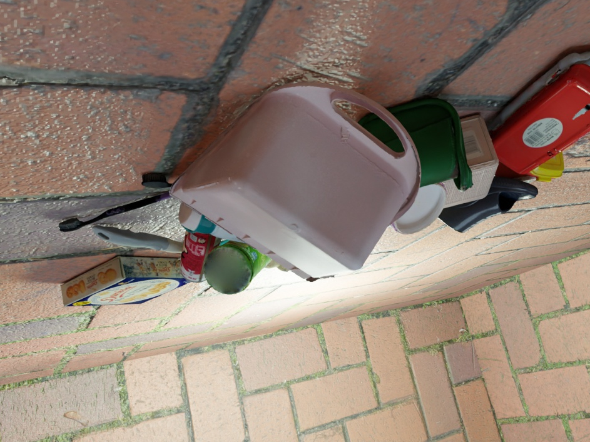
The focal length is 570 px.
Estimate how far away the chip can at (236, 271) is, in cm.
88.9
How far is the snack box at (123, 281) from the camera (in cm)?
108.7
